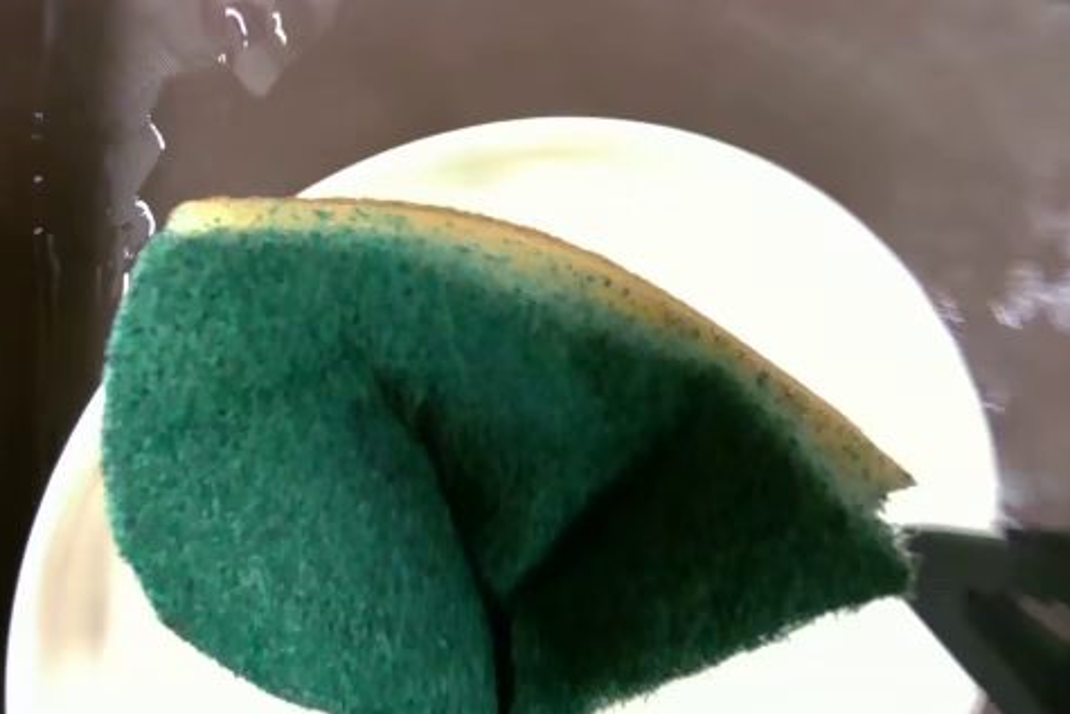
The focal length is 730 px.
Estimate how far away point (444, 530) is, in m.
0.066
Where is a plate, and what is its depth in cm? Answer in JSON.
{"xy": [131, 706], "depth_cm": 13.3}
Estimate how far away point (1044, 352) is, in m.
0.178
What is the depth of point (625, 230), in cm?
13.5
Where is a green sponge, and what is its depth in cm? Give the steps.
Pixel: (487, 498)
Endpoints: (129, 293), (734, 652)
Apparent size = √((734 - 129)² + (652 - 293)²) = 703 px
Actual size ≈ 6.3 cm
Depth = focal length · actual size / apparent size = 730 · 6.3 / 703 = 6.5 cm
